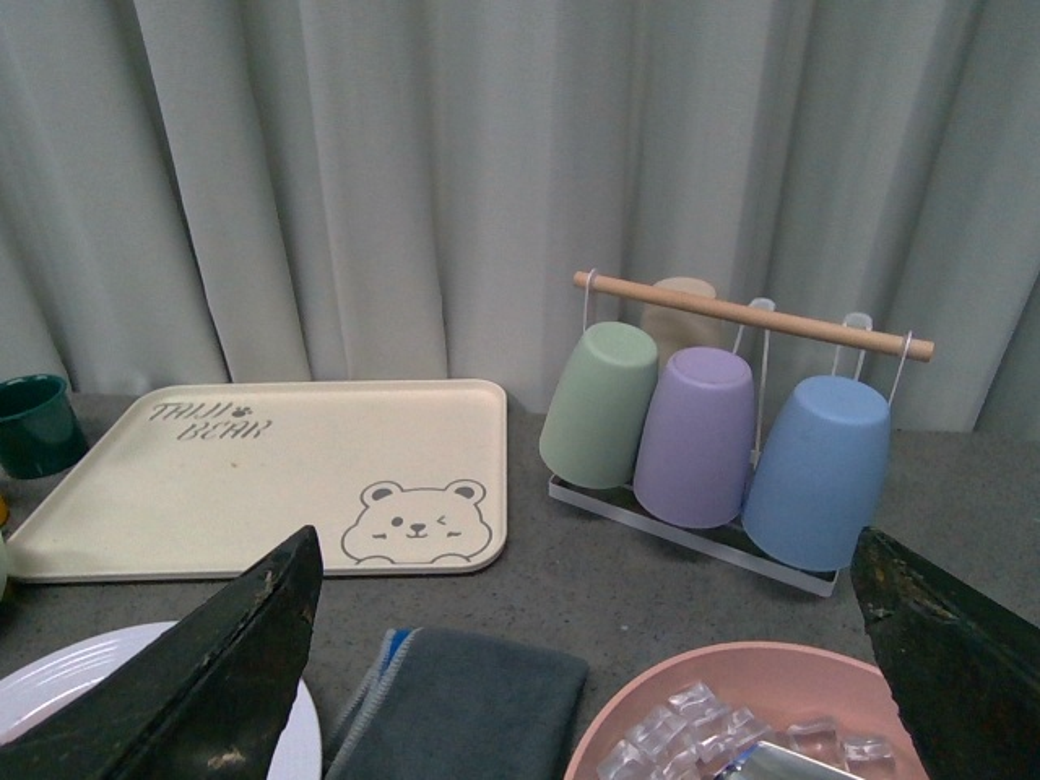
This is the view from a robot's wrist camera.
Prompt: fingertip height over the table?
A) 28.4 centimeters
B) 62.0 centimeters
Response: A) 28.4 centimeters

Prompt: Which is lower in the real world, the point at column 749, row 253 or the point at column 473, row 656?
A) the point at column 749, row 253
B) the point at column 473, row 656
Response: B) the point at column 473, row 656

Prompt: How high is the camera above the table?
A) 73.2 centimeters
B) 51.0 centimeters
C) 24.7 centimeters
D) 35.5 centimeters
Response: D) 35.5 centimeters

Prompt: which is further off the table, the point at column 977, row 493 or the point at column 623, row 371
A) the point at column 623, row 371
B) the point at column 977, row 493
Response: A) the point at column 623, row 371

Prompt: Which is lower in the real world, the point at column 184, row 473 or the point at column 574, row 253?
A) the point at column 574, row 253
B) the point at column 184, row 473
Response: B) the point at column 184, row 473

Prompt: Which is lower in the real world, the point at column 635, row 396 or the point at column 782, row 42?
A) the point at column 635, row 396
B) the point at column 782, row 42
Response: A) the point at column 635, row 396

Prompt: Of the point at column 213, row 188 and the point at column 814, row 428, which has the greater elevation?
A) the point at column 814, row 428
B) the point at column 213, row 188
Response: B) the point at column 213, row 188

